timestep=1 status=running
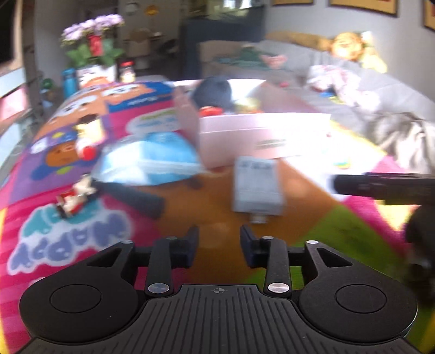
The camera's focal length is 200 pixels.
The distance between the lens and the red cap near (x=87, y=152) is 241 mm.
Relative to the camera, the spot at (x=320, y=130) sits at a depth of 277 mm.
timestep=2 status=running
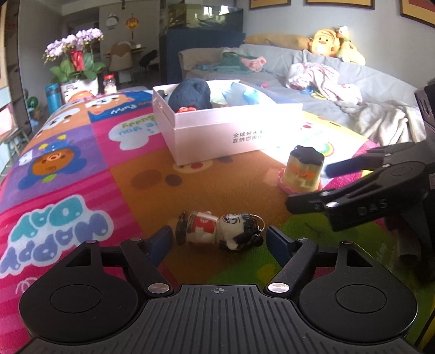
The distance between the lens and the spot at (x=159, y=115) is 311 mm.
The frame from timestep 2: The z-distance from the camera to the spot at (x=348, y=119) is 687 mm.
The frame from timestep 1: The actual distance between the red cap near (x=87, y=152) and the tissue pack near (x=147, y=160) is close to 123 mm.
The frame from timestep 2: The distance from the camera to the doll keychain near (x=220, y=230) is 138 mm.
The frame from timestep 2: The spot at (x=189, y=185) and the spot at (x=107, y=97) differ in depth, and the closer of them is the spot at (x=189, y=185).
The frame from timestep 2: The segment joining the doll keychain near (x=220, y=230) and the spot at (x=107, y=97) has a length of 549 mm.
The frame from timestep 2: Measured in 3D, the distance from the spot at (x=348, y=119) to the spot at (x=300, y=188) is 713 mm.
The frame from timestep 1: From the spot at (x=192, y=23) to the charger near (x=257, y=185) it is 2206 mm.
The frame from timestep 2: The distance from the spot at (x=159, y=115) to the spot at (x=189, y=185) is 156 mm.
